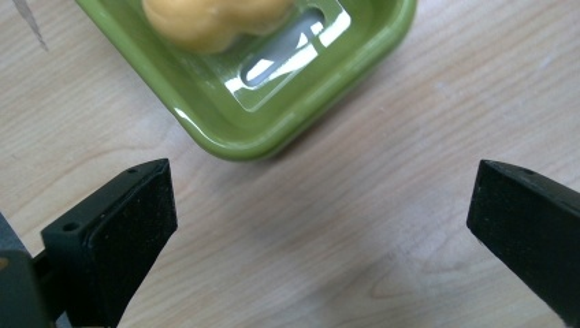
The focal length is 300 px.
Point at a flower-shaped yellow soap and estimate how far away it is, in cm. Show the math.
Pixel: (201, 23)
Edges: (153, 26), (278, 26)
Span in the image = 278 - 153 = 125 px
Actual span: about 4.3 cm
Depth = focal length * actual span / span in the image = 300 * 4.3 / 125 = 10.3 cm
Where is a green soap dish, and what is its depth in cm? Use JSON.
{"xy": [244, 96], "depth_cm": 13.1}
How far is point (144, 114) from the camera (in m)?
0.142
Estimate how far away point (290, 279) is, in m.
0.146
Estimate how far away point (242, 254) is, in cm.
14.6
